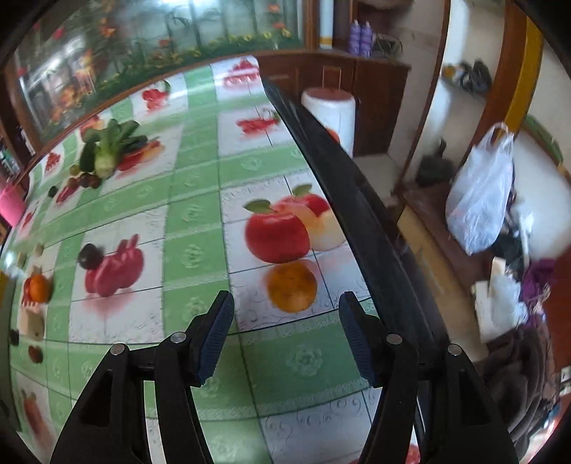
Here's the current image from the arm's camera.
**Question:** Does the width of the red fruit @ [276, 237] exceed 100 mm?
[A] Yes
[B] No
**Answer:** B

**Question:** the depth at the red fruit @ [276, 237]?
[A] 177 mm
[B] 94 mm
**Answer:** A

